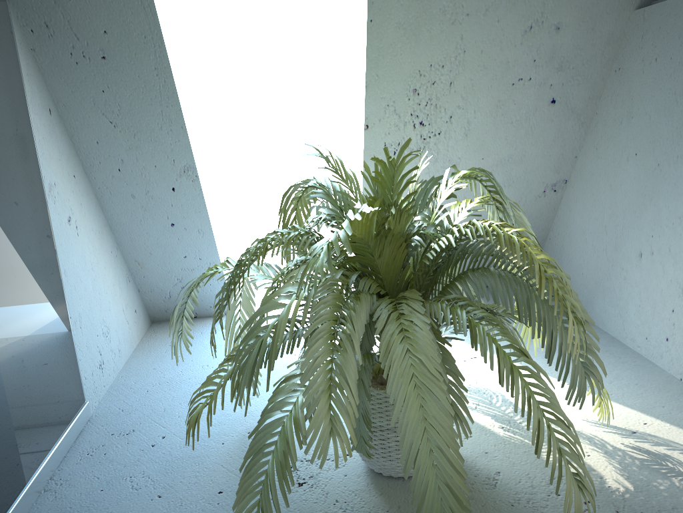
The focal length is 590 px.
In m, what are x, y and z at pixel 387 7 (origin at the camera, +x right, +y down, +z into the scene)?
(0.15, -0.81, 1.92)

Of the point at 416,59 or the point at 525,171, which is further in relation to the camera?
the point at 525,171

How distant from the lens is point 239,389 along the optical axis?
1.28 metres

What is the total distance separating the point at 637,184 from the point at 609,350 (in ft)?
2.09

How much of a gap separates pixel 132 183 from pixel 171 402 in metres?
0.87

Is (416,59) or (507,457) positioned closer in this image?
(507,457)

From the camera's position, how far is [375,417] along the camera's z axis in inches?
59.8

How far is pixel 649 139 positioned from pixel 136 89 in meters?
1.77

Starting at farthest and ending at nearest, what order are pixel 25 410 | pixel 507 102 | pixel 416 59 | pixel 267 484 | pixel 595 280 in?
1. pixel 595 280
2. pixel 507 102
3. pixel 416 59
4. pixel 25 410
5. pixel 267 484

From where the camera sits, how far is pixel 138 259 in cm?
269

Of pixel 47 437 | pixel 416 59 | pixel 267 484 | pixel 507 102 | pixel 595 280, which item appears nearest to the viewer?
pixel 267 484

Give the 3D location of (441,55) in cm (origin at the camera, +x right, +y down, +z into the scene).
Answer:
(35, -71, 208)

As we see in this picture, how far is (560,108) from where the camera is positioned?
7.64 ft

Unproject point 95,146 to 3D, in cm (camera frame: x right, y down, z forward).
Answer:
(-91, -41, 219)

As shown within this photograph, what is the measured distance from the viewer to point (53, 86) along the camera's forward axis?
1990 millimetres

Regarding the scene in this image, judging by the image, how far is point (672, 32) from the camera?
1858mm

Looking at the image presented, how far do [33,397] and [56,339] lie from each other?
0.78 feet

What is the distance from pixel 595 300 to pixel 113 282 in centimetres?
204

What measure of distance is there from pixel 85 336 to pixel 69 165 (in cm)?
61

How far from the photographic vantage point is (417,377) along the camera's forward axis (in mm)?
1236

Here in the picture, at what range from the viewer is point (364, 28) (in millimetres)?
2018

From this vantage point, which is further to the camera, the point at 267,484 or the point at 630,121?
the point at 630,121

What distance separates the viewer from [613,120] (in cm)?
224
